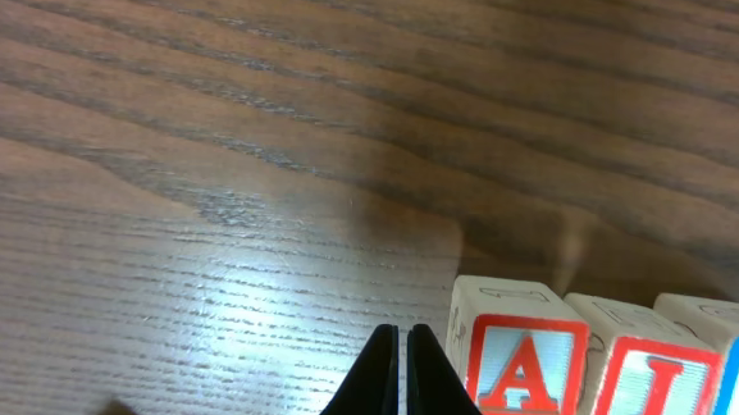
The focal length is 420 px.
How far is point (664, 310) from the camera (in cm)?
12.8
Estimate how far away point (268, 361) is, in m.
0.131
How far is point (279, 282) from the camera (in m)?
0.128
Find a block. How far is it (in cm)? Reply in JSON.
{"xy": [651, 373], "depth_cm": 10.4}
